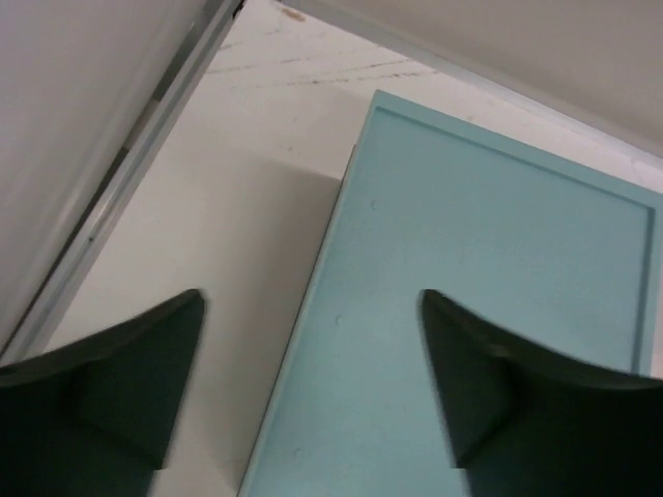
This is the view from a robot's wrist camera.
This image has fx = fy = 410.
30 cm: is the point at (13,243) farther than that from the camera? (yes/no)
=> yes
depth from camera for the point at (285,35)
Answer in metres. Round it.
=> Maybe 0.48 m.
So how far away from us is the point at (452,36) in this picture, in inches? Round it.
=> It's 19 in away.
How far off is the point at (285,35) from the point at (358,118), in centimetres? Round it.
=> Around 14 cm.
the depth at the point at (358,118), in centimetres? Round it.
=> That's 47 cm.
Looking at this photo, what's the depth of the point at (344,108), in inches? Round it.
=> Roughly 18 in from the viewpoint.
